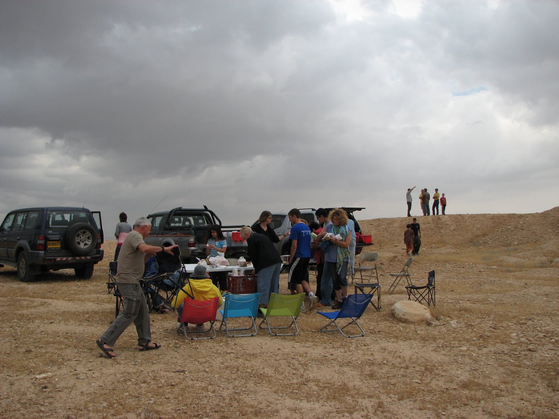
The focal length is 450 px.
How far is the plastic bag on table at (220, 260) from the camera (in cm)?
828.9
